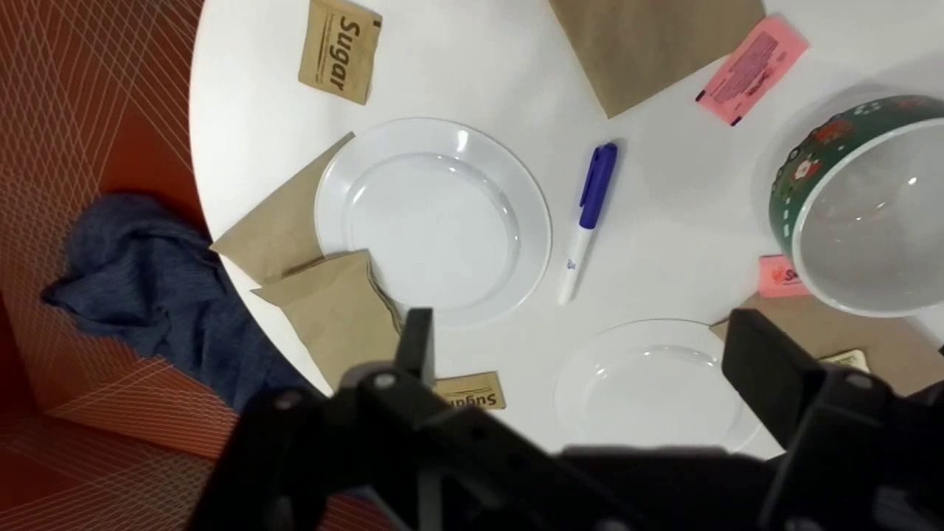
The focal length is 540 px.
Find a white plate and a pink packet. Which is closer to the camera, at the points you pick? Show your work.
White plate: pixel (428, 198), depth ≈ 41.4 cm
Pink packet: pixel (771, 49), depth ≈ 33.2 cm
Compare the depths: 33.2 < 41.4
Closer to the camera: pink packet
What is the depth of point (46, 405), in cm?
107.9
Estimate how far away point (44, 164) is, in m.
0.783
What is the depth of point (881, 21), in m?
0.318
